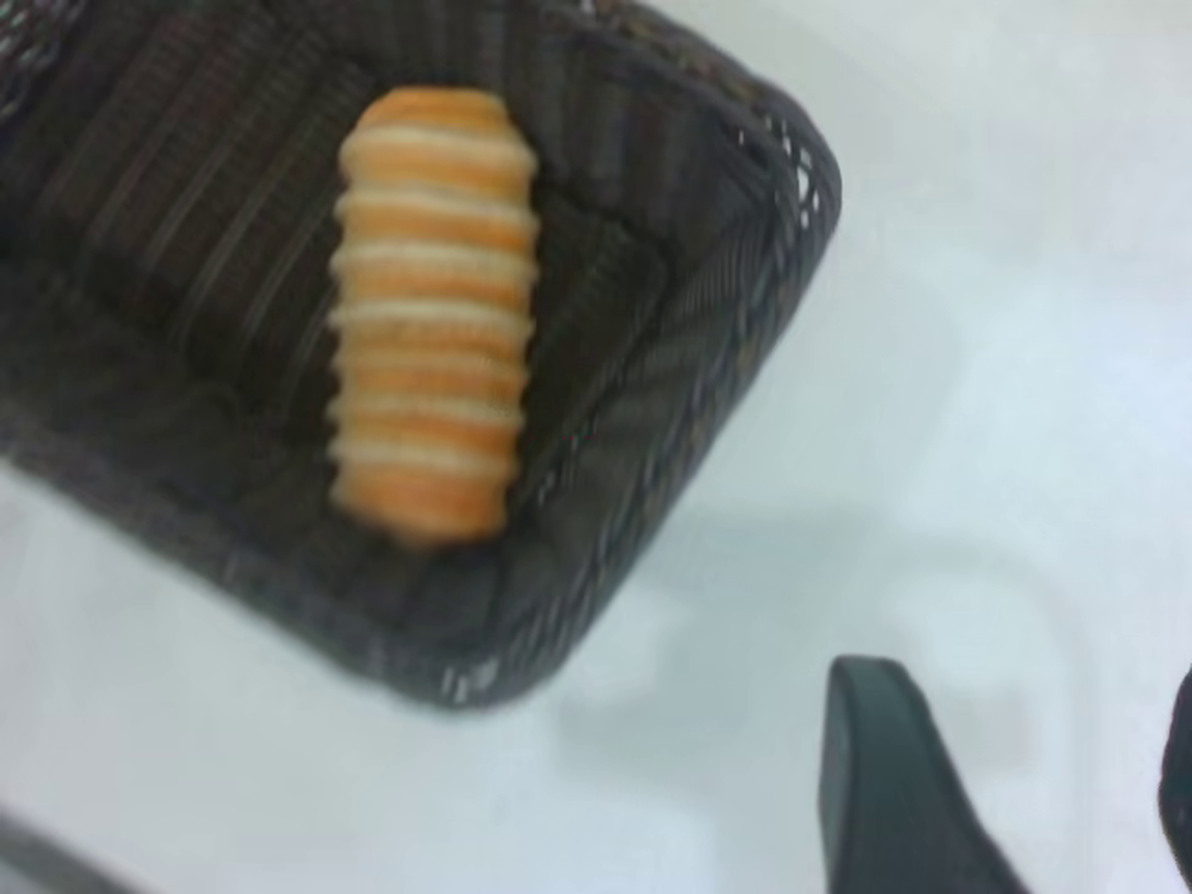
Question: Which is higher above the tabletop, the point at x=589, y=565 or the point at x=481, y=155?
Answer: point at x=589, y=565

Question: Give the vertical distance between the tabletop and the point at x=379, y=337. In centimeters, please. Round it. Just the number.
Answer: 6

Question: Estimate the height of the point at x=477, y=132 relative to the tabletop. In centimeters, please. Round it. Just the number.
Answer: 5

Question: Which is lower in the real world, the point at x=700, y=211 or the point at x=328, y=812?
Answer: point at x=328, y=812

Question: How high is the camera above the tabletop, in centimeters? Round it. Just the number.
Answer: 40

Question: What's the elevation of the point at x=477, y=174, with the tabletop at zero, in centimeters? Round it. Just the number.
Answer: 5

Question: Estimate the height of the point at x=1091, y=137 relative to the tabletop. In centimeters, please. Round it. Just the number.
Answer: 0

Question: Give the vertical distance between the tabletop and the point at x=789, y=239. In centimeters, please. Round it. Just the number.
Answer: 11

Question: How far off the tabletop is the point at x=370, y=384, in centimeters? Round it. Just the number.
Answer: 6

